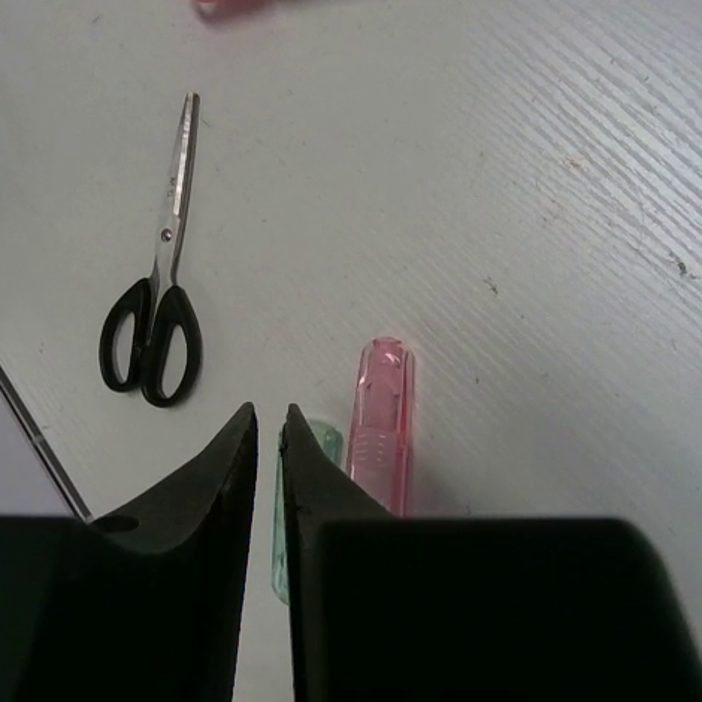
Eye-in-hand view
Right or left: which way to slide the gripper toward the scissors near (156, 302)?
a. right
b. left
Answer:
b
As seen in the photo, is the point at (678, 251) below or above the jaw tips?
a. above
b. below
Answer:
a
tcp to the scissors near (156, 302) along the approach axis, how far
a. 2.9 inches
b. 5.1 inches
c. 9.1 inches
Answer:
b
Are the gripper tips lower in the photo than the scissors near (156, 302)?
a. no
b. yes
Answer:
b
